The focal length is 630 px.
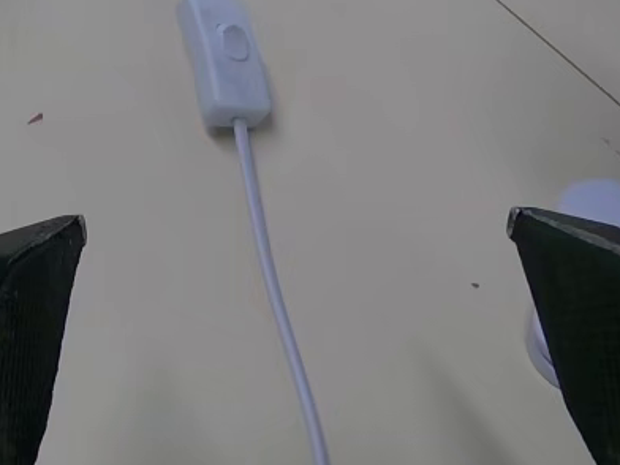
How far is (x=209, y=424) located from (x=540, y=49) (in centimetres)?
24.7

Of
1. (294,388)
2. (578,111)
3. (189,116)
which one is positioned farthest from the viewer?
(578,111)

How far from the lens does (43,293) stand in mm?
82

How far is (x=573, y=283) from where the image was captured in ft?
0.30

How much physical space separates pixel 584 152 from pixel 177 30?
0.18 meters

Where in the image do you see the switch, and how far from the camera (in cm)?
(225, 64), 22.6 cm

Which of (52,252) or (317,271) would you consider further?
(317,271)

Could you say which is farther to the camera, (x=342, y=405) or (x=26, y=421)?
(x=342, y=405)

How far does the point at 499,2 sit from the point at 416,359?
0.722 feet

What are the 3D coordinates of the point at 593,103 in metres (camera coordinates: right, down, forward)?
(0.132, -0.061, 0.302)

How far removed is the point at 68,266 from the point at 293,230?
5.18 inches

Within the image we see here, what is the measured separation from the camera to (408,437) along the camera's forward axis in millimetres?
190

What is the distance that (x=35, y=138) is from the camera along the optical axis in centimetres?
22.2

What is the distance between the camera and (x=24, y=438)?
0.07m

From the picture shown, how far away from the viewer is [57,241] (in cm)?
8.9

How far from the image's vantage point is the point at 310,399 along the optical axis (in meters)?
0.19

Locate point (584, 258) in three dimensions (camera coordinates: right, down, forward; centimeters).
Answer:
(3.6, 0.3, 8.7)

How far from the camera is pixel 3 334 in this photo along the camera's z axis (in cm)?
6.8
